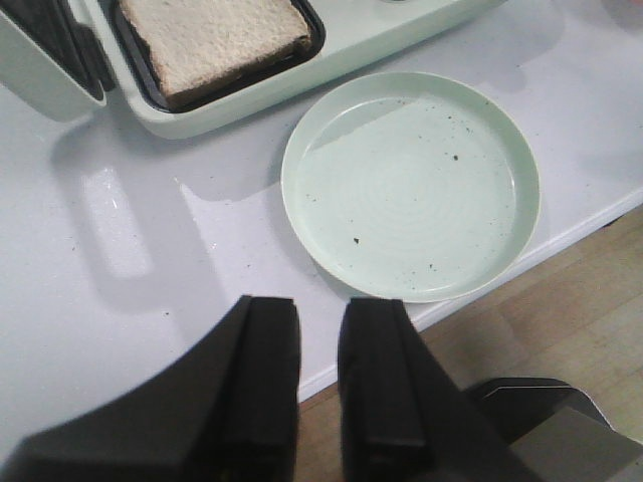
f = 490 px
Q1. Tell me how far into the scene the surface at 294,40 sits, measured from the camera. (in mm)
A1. About 339 mm.

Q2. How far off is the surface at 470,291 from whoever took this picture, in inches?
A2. About 12.6 in.

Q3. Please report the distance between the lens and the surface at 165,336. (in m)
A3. About 0.334 m.

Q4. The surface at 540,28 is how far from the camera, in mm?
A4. About 431 mm.

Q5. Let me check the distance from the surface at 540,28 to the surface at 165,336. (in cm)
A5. About 39.5 cm.

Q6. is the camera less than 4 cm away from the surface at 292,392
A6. No.

